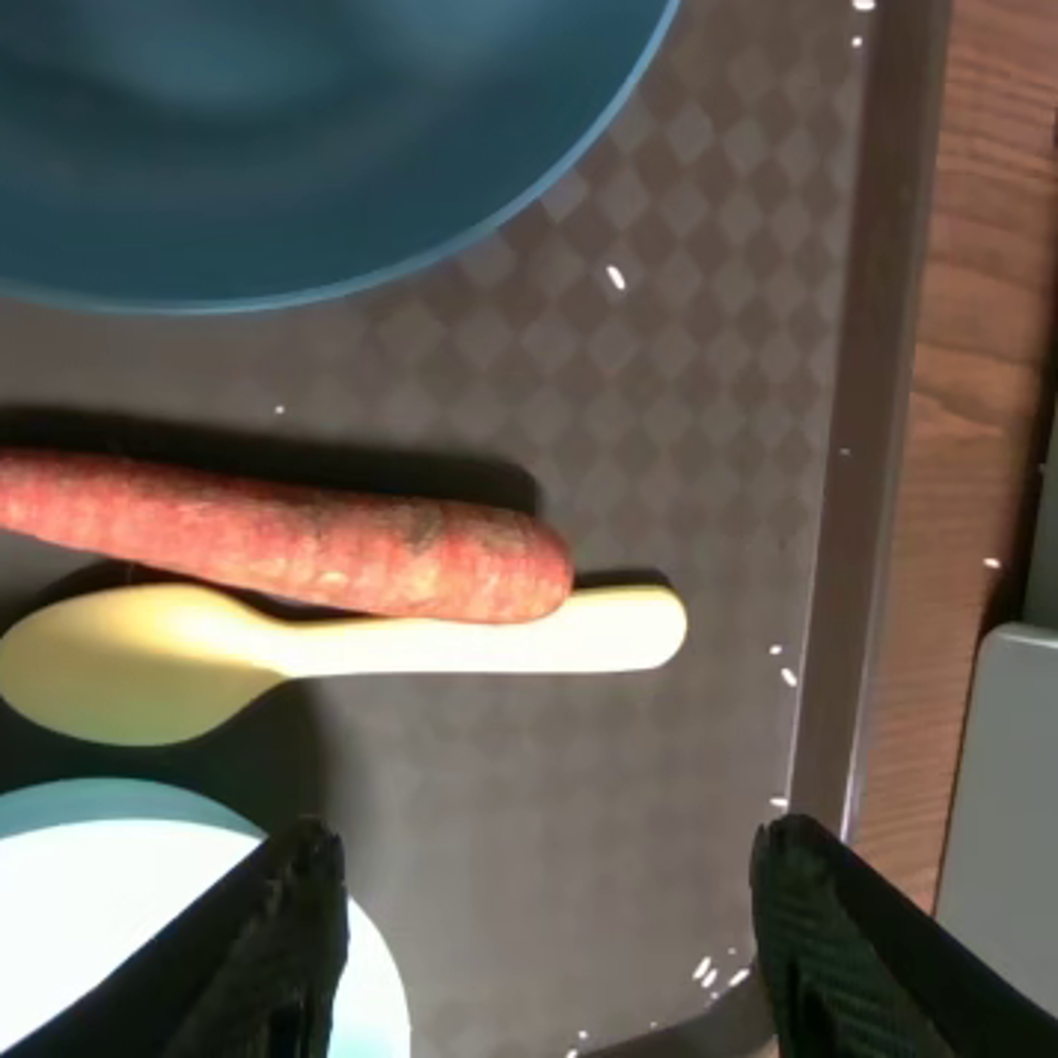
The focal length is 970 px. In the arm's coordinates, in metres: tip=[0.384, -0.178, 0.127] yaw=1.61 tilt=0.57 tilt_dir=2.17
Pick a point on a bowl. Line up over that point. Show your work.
Bowl: at (141, 150)
Going straight down, the gripper lands at: (258, 599)
Gap right in the image ≈ -0.019 m
Gap up in the image ≈ 0.087 m
Image right, in the arm's axes = (cos(yaw), sin(yaw)) = (cos(1.61), sin(1.61)) = (-0.039, 0.999)
Image up, in the arm's axes = (-sin(yaw), cos(yaw)) = (-0.999, -0.039)
Move = gap right × image right + gap up × image up = -0.019 × (-0.039, 0.999) + 0.087 × (-0.999, -0.039) = (-0.086, -0.022) m
New position = tip + move = (0.384, -0.178) + (-0.086, -0.022) = (0.298, -0.200) m
Distance to move = √((-0.086)² + (-0.022)²) = 0.089 m
Lined up before moving (within 0.02 m)? 0.089 ≥ 0.02, so no
